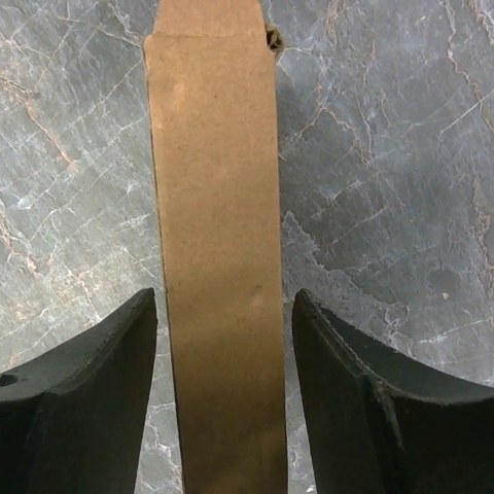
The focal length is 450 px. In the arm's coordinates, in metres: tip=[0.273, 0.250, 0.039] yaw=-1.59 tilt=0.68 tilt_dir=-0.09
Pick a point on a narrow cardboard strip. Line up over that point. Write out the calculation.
Narrow cardboard strip: pixel (210, 61)
Spot straight below the gripper: (223, 298)
Error right in the image ≈ -0.004 m
Error up in the image ≈ 0.065 m
Image right, in the arm's axes = (cos(yaw), sin(yaw)) = (cos(-1.59), sin(-1.59)) = (-0.019, -1.000)
Image up, in the arm's axes = (-sin(yaw), cos(yaw)) = (1.000, -0.019)
Move = error right * image right + error up * image up = -0.004 * (-0.019, -1.000) + 0.065 * (1.000, -0.019) = (0.065, 0.003) m
Target = tip + move = (0.273, 0.250) + (0.065, 0.003) = (0.338, 0.253) m
Length of the move = sqrt(0.065^2 + 0.003^2) = 0.065 m
Already lined up (within 0.02 m)? 0.065 >= 0.02, so no
